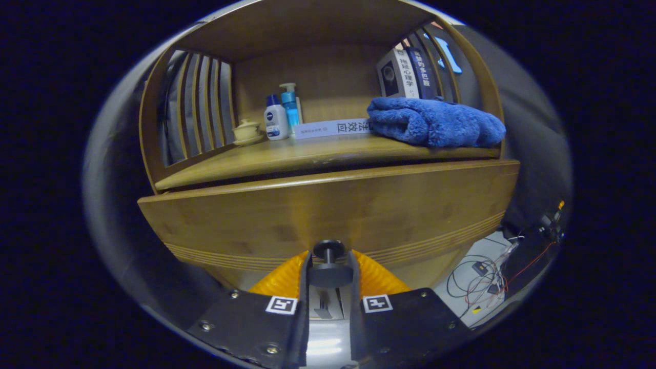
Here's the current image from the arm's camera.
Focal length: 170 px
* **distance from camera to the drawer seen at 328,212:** 13 centimetres
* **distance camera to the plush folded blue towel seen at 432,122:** 13 centimetres
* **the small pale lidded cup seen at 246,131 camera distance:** 37 centimetres
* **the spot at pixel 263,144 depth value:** 33 centimetres
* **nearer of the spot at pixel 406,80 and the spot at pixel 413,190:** the spot at pixel 413,190
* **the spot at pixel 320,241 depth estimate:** 14 centimetres
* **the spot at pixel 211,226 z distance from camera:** 13 centimetres
